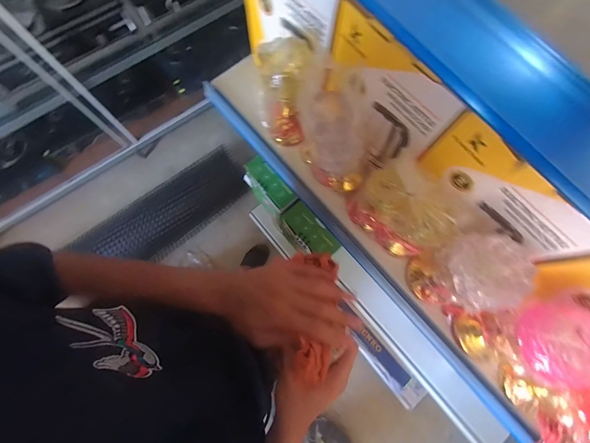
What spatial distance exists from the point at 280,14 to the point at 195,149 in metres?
1.343

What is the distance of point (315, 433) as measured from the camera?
48.86 inches

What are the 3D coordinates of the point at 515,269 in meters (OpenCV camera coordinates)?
(0.267, 0.059, 0.341)

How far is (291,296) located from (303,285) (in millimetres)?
20

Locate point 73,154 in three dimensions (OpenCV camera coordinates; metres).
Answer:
(-1.104, -0.334, 1.404)

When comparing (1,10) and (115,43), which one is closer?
(1,10)

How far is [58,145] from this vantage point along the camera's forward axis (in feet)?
4.437

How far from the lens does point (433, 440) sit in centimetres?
132.6

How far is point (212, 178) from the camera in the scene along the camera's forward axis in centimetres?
136.6

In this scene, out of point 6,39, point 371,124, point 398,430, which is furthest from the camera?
point 398,430

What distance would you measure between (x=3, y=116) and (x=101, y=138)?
14.52 inches

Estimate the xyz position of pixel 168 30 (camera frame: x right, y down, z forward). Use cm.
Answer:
(-53.1, -80.1, 118.6)

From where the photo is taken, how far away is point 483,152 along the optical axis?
1.048ft

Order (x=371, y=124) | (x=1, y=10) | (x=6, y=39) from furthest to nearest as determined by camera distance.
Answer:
(x=6, y=39), (x=1, y=10), (x=371, y=124)

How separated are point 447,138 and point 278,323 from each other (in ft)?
1.015

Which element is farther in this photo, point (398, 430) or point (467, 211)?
point (398, 430)

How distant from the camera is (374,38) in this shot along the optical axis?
344mm

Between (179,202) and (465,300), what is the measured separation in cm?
124.1

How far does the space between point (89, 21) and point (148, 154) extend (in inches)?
26.04

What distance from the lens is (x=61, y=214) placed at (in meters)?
1.507

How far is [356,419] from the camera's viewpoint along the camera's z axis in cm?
135.0

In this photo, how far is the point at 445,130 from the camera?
34.1 centimetres

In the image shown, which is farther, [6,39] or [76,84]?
[76,84]
